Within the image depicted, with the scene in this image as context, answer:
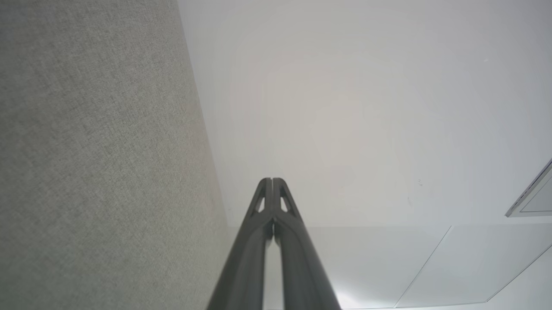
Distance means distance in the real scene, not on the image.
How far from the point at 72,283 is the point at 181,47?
1.023 feet

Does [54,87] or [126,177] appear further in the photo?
[126,177]

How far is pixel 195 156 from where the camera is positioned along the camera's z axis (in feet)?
1.123

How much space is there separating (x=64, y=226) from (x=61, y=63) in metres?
0.102

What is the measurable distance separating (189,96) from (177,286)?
0.898ft

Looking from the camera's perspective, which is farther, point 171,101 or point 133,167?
point 171,101

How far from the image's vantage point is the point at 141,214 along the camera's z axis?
19.9cm

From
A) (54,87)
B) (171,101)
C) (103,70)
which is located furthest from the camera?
(171,101)

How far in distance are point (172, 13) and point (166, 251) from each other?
0.312 meters

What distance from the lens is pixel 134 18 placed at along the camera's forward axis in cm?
19.4

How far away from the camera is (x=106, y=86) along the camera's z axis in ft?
0.525

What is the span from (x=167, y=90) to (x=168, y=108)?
0.023 metres

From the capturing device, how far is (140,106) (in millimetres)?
203

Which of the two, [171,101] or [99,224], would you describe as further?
[171,101]

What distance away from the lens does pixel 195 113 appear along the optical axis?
35.9cm

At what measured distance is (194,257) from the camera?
320 millimetres

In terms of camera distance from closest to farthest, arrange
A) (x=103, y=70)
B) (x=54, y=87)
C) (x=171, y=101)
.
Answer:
(x=54, y=87) → (x=103, y=70) → (x=171, y=101)

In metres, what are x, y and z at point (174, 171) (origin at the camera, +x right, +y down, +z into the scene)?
(-0.130, 0.009, 0.270)

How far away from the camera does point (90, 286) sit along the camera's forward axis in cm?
14.3

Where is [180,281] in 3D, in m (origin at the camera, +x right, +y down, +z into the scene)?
(-0.124, 0.151, 0.268)

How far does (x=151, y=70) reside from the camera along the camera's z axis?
0.734 feet

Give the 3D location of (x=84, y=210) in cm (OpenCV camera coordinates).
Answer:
(-13.2, 3.2, 14.1)
